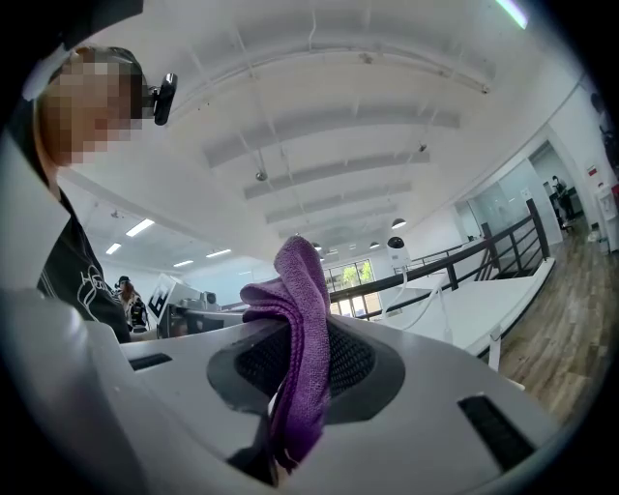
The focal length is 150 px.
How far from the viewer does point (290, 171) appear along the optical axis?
11.686 ft

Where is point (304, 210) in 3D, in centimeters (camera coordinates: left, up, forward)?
(19.6, 120.1, 527.5)

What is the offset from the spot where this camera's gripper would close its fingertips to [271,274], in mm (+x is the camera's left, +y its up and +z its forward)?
(1738, -1381, 6325)

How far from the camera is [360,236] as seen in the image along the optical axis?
313.12 inches

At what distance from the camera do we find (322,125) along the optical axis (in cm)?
236.0

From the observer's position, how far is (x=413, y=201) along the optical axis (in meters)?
5.30

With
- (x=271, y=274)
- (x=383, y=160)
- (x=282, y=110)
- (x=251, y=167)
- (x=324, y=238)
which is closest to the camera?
(x=282, y=110)

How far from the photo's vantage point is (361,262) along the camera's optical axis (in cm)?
808.5

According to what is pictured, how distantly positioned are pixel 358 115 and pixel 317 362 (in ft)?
11.56

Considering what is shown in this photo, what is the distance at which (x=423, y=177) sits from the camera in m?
4.30

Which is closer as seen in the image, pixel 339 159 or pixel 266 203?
pixel 339 159

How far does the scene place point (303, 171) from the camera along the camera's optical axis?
3.70 meters

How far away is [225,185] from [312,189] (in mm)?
2522

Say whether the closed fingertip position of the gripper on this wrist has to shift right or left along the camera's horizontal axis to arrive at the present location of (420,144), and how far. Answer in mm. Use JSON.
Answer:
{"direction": "right", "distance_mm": 2225}

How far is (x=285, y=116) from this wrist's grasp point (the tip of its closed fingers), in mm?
3040

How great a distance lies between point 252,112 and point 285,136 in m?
0.79

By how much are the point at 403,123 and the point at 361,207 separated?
3692 mm

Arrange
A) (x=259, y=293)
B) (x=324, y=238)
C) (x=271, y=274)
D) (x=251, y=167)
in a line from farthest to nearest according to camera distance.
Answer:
(x=324, y=238) > (x=271, y=274) > (x=251, y=167) > (x=259, y=293)

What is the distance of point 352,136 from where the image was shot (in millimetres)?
2812

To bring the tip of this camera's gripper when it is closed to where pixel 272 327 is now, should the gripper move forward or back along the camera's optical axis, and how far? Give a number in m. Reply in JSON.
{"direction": "back", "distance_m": 0.022}

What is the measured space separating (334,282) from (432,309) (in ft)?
25.47

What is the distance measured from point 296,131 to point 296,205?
2865mm

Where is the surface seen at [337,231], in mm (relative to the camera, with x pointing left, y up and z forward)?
(-1409, 575, 7319)

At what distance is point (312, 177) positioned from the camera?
3.83 meters

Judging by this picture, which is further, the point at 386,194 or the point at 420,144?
the point at 386,194

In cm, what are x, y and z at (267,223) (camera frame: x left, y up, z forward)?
(159.4, 72.0, 535.5)

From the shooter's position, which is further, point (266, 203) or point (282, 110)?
point (266, 203)
